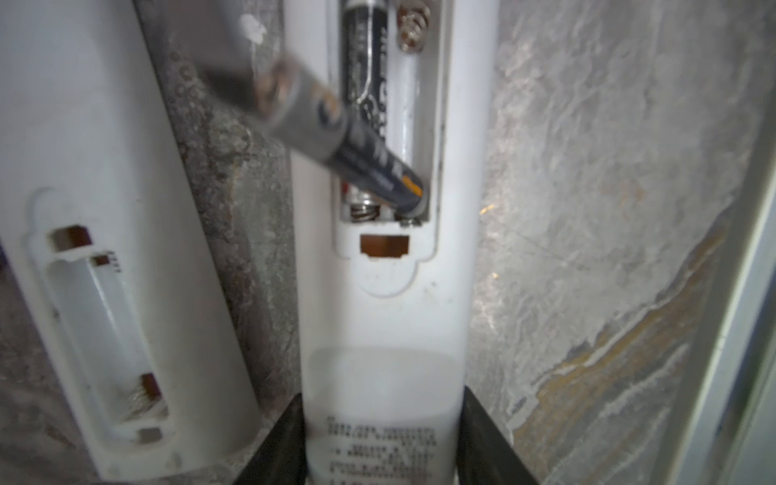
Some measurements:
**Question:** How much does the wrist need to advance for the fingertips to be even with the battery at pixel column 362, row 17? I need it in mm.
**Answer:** roughly 13 millimeters

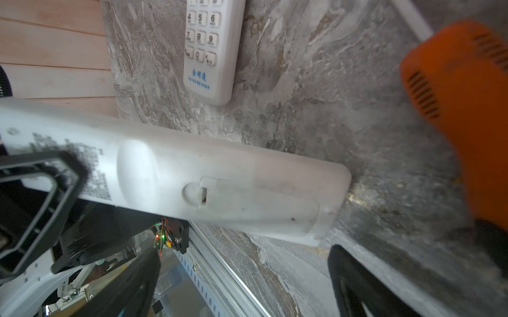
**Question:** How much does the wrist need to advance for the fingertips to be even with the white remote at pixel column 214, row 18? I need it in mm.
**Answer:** roughly 73 millimeters

